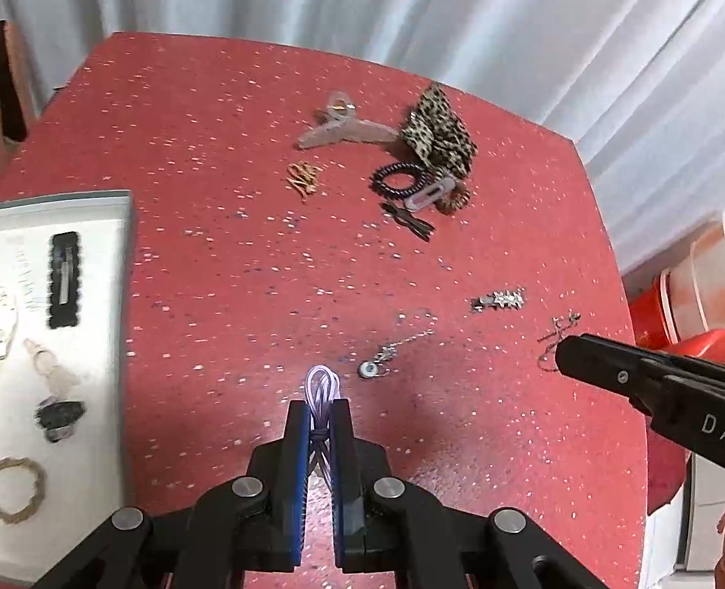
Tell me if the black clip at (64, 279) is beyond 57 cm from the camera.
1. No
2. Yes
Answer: 1. No
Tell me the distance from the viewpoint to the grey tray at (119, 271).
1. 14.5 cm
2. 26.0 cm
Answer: 2. 26.0 cm
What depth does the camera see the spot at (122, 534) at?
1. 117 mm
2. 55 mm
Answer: 2. 55 mm
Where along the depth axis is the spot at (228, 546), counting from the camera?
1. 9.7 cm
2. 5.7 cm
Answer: 2. 5.7 cm
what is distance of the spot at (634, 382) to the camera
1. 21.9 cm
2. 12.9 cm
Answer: 2. 12.9 cm
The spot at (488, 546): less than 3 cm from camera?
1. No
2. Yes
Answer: 1. No
